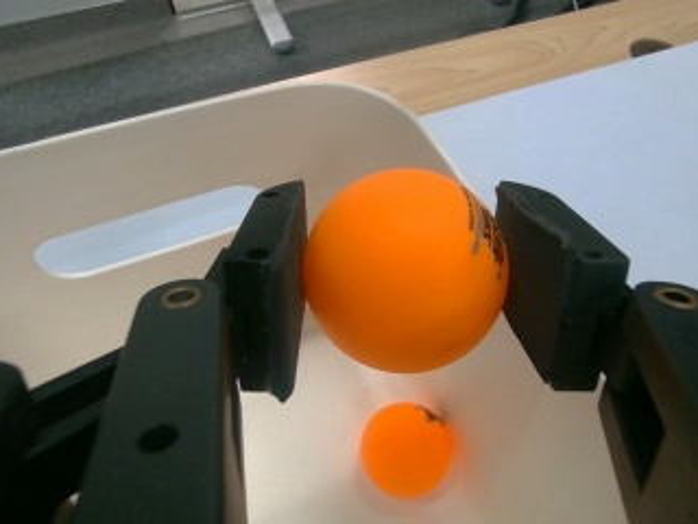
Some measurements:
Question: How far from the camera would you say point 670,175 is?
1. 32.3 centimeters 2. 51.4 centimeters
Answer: 1

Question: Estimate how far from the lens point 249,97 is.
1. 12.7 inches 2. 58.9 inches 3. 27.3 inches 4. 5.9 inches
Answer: 4

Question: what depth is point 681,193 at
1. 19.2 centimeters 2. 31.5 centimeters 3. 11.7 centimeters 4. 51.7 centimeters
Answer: 2

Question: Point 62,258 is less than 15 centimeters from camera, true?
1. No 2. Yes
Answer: 1

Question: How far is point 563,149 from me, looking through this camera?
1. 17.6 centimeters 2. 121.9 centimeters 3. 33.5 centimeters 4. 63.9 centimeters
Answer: 3

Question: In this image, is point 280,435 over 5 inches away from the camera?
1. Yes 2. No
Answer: 1

